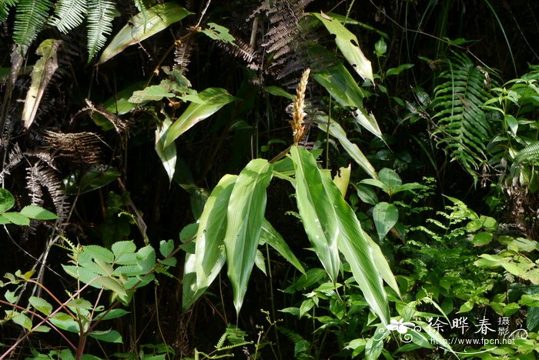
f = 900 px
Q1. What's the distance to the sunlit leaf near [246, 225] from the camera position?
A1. Around 1.7 m

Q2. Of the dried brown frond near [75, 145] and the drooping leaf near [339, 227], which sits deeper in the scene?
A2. The dried brown frond

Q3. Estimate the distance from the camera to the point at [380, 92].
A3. Around 2.7 m

